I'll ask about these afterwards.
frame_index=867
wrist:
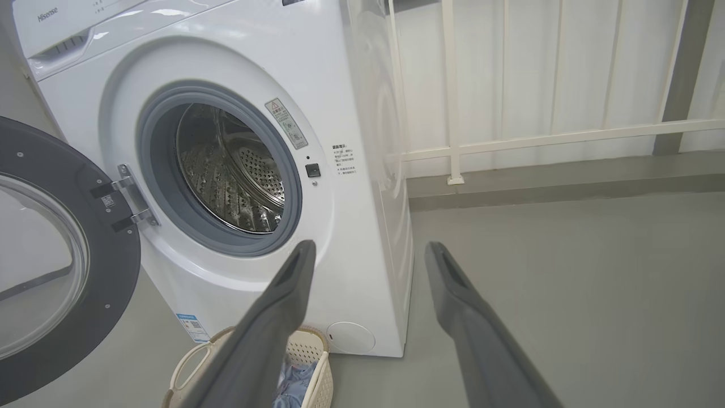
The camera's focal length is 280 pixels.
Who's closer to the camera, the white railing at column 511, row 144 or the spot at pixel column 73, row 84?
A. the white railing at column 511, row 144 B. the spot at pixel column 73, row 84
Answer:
B. the spot at pixel column 73, row 84
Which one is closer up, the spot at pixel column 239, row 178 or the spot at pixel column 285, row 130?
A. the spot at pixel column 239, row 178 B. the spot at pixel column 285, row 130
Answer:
B. the spot at pixel column 285, row 130
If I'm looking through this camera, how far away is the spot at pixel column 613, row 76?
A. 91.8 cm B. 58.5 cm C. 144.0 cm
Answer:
A. 91.8 cm
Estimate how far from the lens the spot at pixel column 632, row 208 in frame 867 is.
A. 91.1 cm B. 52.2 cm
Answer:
A. 91.1 cm
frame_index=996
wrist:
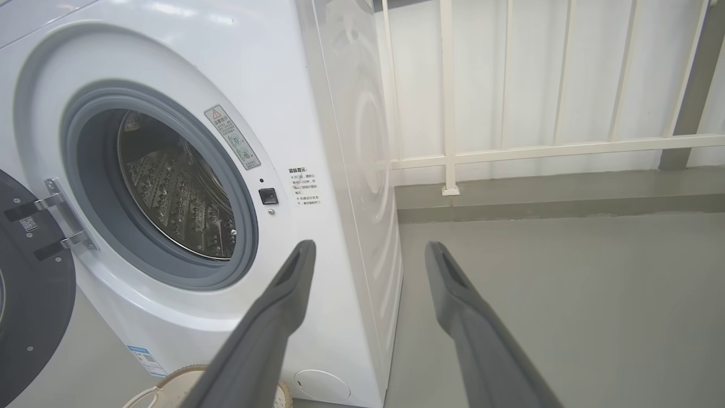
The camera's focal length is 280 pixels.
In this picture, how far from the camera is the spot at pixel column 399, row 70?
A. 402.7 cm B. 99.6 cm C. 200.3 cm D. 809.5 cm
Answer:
B. 99.6 cm
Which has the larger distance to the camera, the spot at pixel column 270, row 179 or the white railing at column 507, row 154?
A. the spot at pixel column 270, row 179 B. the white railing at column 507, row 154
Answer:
B. the white railing at column 507, row 154
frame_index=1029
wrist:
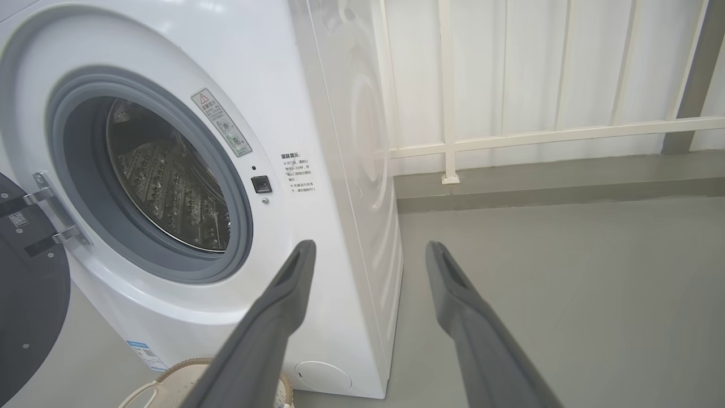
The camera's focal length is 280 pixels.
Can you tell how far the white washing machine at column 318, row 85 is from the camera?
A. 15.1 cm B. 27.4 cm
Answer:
B. 27.4 cm
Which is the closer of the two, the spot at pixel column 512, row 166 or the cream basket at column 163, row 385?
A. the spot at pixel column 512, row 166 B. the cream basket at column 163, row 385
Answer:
B. the cream basket at column 163, row 385
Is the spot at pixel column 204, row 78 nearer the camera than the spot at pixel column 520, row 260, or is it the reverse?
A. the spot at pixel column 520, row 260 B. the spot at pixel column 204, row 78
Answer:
B. the spot at pixel column 204, row 78
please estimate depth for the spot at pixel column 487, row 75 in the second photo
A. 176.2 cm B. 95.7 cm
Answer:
B. 95.7 cm
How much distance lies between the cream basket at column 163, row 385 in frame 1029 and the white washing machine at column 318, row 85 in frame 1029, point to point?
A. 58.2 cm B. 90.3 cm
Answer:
A. 58.2 cm
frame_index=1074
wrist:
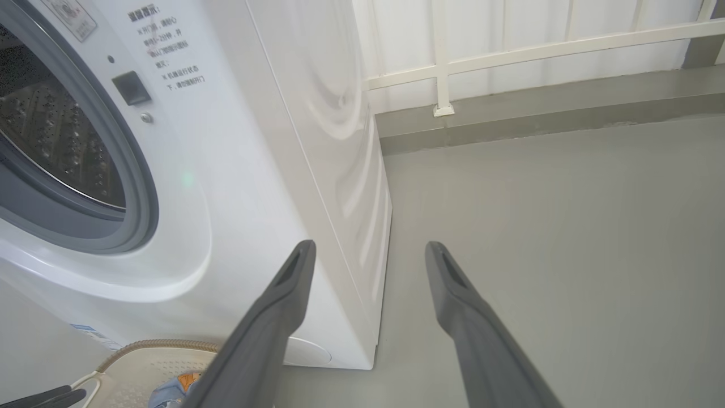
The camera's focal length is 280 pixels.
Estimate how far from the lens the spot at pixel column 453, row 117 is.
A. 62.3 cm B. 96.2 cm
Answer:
B. 96.2 cm
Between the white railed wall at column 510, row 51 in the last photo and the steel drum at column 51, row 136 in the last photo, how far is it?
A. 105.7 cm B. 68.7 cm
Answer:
A. 105.7 cm
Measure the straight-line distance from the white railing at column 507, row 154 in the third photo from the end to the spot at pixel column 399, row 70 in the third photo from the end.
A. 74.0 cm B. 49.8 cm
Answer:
B. 49.8 cm
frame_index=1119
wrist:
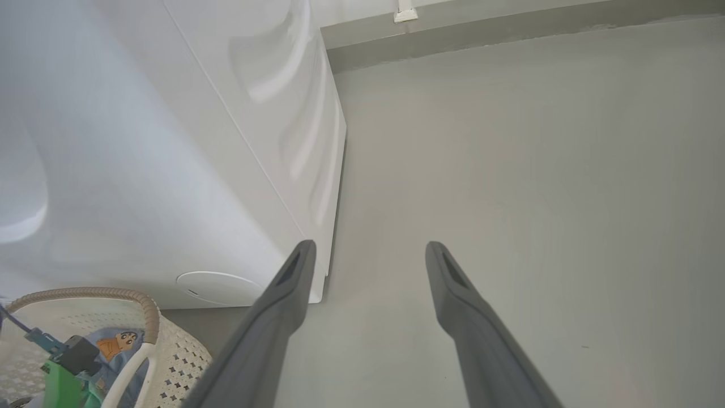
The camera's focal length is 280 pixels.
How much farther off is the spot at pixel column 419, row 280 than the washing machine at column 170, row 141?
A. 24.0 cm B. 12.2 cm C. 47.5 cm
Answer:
A. 24.0 cm
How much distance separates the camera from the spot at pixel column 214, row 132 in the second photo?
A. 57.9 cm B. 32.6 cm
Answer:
B. 32.6 cm
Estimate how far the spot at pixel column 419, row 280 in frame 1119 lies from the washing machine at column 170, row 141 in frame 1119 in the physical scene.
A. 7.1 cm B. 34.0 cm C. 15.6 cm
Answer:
B. 34.0 cm
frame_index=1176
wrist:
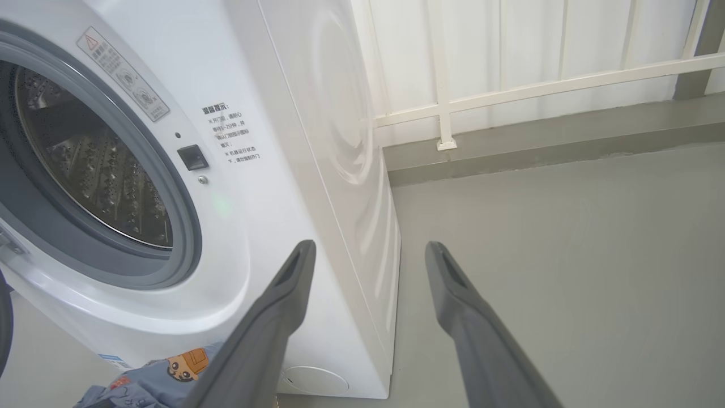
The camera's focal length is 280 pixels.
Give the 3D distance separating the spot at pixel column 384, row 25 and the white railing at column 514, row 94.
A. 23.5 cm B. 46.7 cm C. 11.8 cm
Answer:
B. 46.7 cm
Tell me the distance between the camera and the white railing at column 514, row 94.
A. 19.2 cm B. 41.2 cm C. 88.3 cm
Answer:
C. 88.3 cm
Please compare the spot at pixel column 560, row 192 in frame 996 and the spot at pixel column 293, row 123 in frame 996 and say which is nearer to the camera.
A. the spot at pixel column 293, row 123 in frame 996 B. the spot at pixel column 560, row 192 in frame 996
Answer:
A. the spot at pixel column 293, row 123 in frame 996
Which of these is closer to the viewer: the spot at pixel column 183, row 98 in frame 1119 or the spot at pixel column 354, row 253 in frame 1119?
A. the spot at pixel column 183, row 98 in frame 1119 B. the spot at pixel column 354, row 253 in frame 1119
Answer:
A. the spot at pixel column 183, row 98 in frame 1119
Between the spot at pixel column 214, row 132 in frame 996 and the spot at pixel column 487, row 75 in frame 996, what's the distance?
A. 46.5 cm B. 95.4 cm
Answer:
B. 95.4 cm
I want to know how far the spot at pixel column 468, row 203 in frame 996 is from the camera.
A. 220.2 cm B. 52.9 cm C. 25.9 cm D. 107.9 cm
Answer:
D. 107.9 cm
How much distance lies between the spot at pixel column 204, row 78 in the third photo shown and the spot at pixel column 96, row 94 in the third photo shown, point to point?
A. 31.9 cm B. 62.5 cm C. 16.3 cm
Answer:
C. 16.3 cm
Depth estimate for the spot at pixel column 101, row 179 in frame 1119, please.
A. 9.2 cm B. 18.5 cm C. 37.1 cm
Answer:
B. 18.5 cm
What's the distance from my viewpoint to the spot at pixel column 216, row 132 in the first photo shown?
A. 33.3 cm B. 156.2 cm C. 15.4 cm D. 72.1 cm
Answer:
D. 72.1 cm
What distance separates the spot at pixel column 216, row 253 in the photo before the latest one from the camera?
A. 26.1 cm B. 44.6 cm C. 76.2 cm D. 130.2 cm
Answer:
A. 26.1 cm
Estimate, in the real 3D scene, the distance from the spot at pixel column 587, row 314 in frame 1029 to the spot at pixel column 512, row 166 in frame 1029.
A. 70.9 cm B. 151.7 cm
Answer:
A. 70.9 cm
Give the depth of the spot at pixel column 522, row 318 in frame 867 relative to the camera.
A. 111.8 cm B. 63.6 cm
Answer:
B. 63.6 cm
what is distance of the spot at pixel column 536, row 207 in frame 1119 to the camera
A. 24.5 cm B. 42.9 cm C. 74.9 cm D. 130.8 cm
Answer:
B. 42.9 cm
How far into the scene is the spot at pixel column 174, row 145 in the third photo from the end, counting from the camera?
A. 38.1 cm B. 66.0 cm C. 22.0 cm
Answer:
C. 22.0 cm
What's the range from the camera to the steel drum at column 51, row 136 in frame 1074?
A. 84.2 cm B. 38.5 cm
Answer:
B. 38.5 cm
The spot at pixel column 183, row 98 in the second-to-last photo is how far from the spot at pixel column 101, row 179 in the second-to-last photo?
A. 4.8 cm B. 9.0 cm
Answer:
B. 9.0 cm
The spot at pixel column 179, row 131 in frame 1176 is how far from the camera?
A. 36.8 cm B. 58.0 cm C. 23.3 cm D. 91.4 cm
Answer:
C. 23.3 cm
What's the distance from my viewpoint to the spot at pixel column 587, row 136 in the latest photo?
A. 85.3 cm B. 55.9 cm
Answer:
A. 85.3 cm
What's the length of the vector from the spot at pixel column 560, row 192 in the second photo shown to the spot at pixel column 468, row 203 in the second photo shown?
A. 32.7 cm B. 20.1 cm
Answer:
A. 32.7 cm
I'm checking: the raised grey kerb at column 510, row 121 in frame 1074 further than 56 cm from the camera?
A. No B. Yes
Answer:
B. Yes
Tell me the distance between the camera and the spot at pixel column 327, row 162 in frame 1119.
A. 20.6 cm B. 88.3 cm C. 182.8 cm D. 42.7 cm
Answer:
D. 42.7 cm
